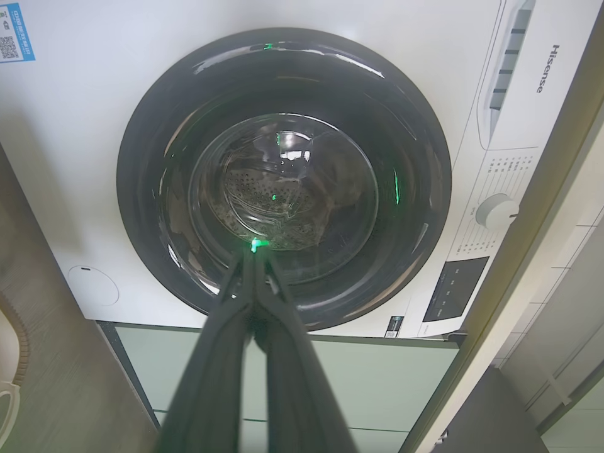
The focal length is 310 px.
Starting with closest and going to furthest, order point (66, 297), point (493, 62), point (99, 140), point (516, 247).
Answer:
point (493, 62), point (99, 140), point (516, 247), point (66, 297)

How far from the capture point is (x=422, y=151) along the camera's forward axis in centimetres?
40.9

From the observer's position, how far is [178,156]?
42.0 centimetres

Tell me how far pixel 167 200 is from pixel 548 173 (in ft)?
1.788

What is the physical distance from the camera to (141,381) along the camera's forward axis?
0.873 meters

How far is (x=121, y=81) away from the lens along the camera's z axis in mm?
389

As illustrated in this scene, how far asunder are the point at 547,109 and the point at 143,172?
0.529 m

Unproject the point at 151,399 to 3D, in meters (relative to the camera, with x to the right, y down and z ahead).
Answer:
(-0.475, 0.554, 0.933)

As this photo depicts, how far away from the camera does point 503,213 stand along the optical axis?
48.5 cm

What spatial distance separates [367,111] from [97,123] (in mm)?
388

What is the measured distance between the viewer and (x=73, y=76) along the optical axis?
15.20 inches

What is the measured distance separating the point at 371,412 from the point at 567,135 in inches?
30.31

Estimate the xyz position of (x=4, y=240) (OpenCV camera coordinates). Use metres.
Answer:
(-0.493, 0.025, 0.444)

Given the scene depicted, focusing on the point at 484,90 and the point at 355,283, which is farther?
the point at 355,283

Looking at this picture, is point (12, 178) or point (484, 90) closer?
point (484, 90)

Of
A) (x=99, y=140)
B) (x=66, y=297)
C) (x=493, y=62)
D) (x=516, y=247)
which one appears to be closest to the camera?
(x=493, y=62)

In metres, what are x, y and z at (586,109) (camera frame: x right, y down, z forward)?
(0.344, -0.142, 0.398)

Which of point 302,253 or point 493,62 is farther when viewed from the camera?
point 302,253

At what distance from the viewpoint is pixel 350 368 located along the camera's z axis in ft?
2.458

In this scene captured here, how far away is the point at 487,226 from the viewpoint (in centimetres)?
49.1

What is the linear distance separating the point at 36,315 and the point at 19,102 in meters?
0.384

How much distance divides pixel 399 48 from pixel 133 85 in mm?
343

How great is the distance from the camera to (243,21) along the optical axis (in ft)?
1.147
